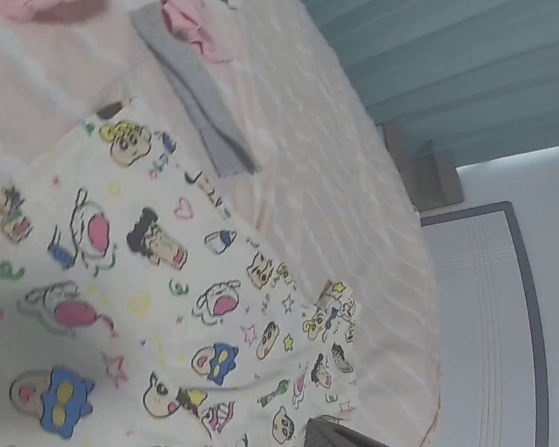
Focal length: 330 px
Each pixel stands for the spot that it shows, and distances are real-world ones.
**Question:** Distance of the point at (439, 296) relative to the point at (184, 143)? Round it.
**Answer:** 49 in

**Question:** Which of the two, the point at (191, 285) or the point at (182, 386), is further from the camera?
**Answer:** the point at (191, 285)

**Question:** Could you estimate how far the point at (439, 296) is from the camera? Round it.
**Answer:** 51 in

